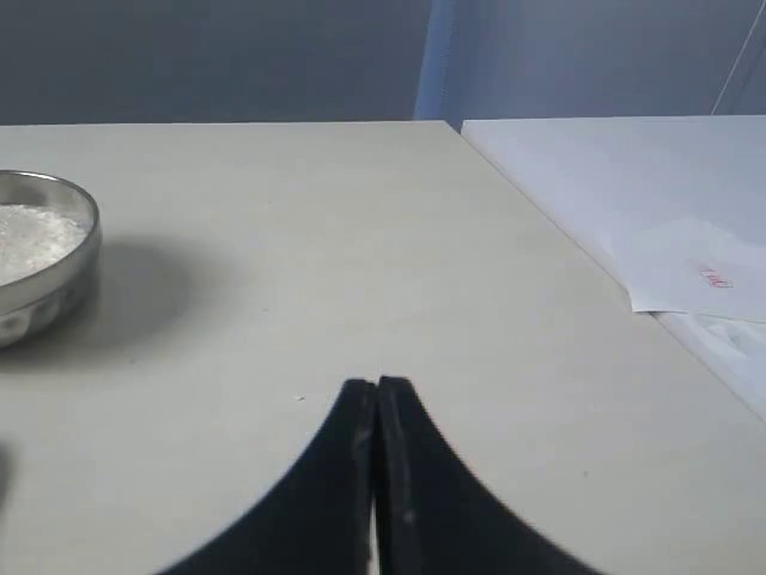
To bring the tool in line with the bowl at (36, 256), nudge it left.
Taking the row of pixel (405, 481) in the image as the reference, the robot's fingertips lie above it.
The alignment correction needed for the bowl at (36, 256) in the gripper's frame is 20.8 cm to the left and 5.2 cm down.
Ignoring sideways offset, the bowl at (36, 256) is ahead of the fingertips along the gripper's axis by 24.4 cm.
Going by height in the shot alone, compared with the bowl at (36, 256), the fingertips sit lower.
